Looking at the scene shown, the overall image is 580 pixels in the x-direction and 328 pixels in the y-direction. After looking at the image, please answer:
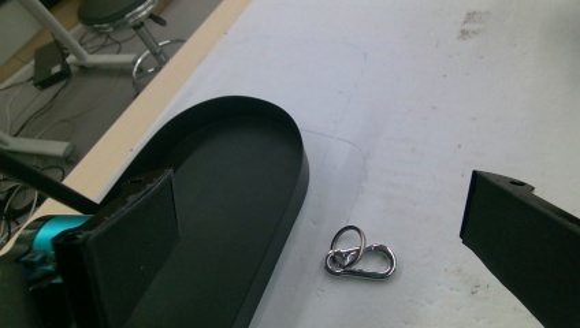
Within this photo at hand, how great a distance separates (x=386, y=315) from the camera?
0.616 ft

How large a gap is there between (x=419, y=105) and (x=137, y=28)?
4.067 feet

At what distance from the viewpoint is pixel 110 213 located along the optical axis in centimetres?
6.3

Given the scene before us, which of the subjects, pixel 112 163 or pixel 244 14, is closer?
pixel 112 163

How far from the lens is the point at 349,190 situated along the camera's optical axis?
0.240 meters

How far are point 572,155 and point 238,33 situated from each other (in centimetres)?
37.1

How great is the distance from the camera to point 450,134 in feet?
0.813

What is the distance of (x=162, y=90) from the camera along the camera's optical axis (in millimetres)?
395

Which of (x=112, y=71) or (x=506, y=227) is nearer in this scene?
(x=506, y=227)

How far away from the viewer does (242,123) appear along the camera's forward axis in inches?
11.88

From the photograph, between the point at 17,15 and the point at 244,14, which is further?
the point at 17,15

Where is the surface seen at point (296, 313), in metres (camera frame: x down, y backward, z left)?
(0.101, -0.199, -0.004)

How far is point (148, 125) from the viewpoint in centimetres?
36.0

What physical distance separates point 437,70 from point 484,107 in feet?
0.196

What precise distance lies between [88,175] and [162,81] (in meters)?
0.156

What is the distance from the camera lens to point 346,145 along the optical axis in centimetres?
26.4

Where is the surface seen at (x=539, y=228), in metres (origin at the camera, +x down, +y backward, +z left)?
(0.015, -0.067, -0.057)

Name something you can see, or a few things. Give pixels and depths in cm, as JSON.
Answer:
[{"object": "tray", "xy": [226, 178], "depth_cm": 27.1}, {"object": "carabiner", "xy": [360, 257], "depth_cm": 20.3}]
